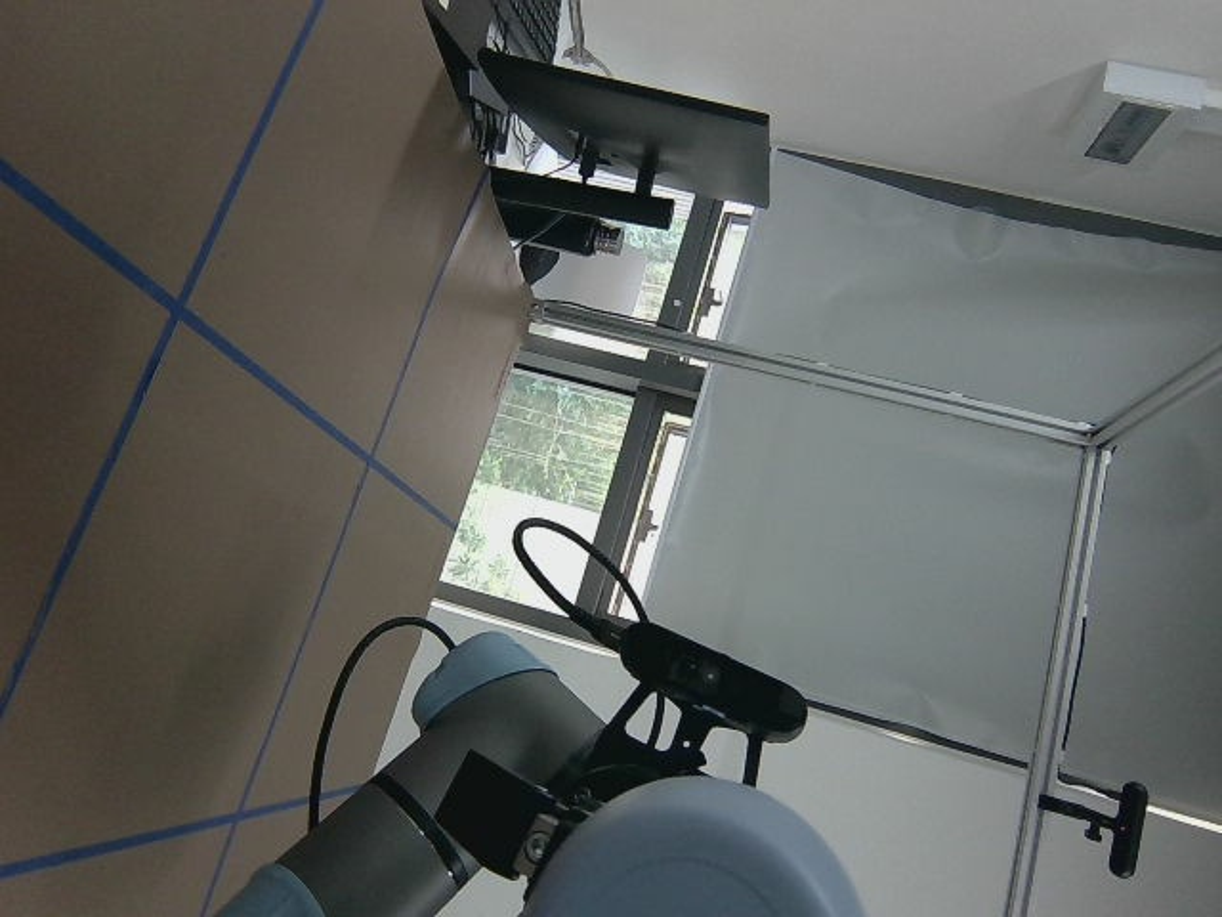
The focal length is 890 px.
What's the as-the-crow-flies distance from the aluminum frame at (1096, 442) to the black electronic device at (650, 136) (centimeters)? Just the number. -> 78.5
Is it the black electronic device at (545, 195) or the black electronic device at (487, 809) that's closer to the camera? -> black electronic device at (487, 809)
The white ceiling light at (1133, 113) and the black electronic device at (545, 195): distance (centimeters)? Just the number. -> 185.4
